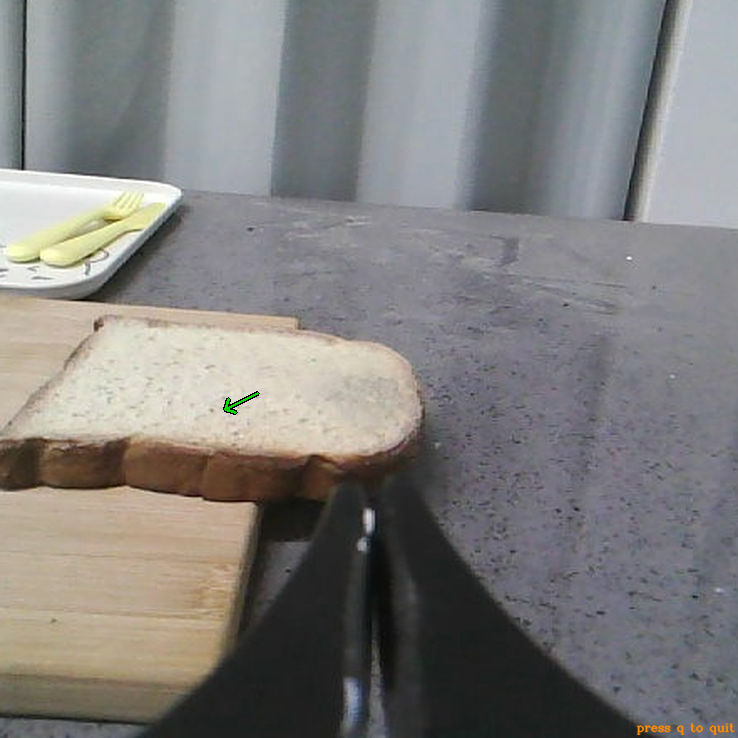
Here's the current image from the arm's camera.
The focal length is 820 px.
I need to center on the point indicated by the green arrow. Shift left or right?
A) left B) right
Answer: A
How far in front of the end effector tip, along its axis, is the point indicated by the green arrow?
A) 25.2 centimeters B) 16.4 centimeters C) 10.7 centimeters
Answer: B
